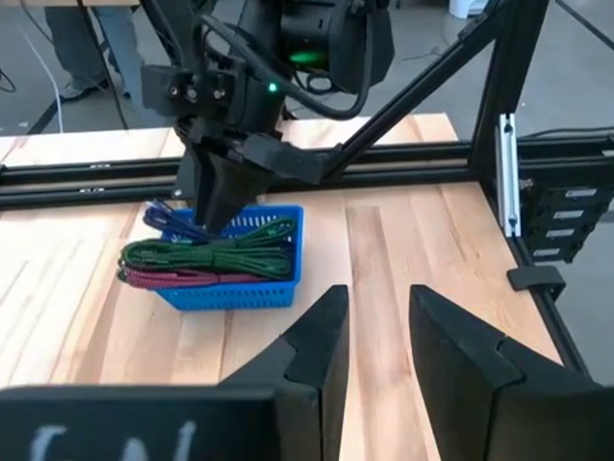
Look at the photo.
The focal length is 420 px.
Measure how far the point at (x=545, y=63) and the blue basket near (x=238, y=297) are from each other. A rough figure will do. approx 2.92 meters
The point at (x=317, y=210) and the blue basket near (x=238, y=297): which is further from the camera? The farther one is the point at (x=317, y=210).
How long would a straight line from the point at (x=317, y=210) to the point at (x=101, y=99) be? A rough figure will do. ~2.49 meters
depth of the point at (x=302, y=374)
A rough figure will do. Roughly 0.06 meters from the viewpoint.
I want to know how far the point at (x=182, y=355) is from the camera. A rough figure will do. It's 0.43 meters away.
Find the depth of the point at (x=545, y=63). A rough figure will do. I'd say 2.57 meters.
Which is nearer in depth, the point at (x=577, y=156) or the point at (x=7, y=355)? The point at (x=7, y=355), by the look of it.
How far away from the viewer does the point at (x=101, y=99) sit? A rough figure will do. It's roughly 2.58 meters from the lens.
